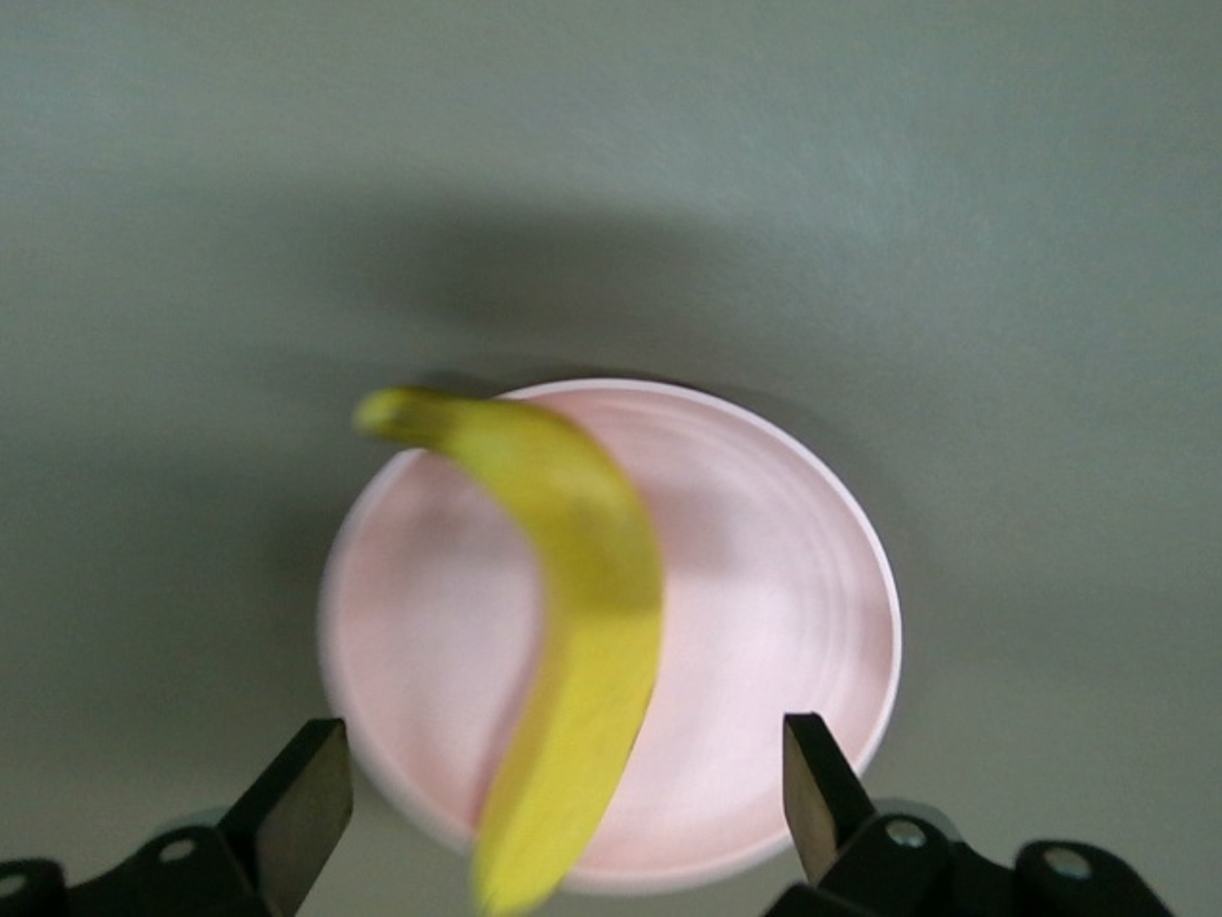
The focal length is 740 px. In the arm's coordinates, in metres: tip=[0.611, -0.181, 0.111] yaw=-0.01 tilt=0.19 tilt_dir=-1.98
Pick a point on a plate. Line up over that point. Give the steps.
Plate: pixel (783, 612)
Spot straight below the gripper: (598, 574)
Error right in the image ≈ 0.065 m
Error up in the image ≈ -0.024 m
Image right, in the arm's axes = (cos(yaw), sin(yaw)) = (cos(-0.01), sin(-0.01)) = (1.000, -0.010)
Image up, in the arm's axes = (-sin(yaw), cos(yaw)) = (0.010, 1.000)
Move = error right × image right + error up × image up = 0.065 × (1.000, -0.010) + (-0.024) × (0.010, 1.000) = (0.065, -0.025) m
Goal = tip + move = (0.611, -0.181) + (0.065, -0.025) = (0.676, -0.206) m
Length of the move = √(0.065² + (-0.025)²) = 0.070 m
Lined up before the move (within 0.02 m)? 0.070 ≥ 0.02, so no
